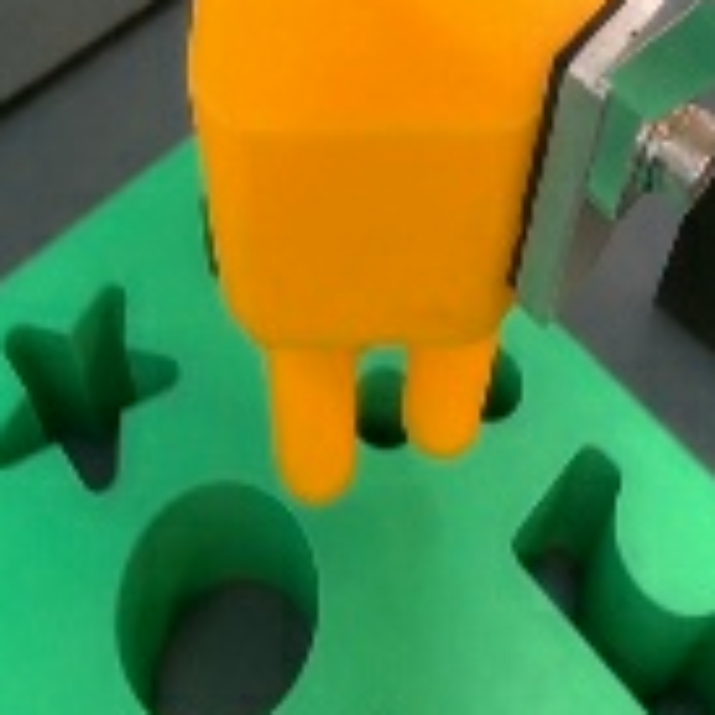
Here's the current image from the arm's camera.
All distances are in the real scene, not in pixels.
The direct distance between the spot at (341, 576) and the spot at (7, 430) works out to 105 mm.
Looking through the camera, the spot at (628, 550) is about 225 mm away.
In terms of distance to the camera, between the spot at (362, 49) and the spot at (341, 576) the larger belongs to the spot at (341, 576).
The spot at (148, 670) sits 245 mm from the camera.
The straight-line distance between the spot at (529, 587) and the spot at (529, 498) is 20 mm.
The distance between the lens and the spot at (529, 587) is 220 mm.
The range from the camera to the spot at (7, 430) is 242 mm.
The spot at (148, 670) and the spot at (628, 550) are 140 mm apart.
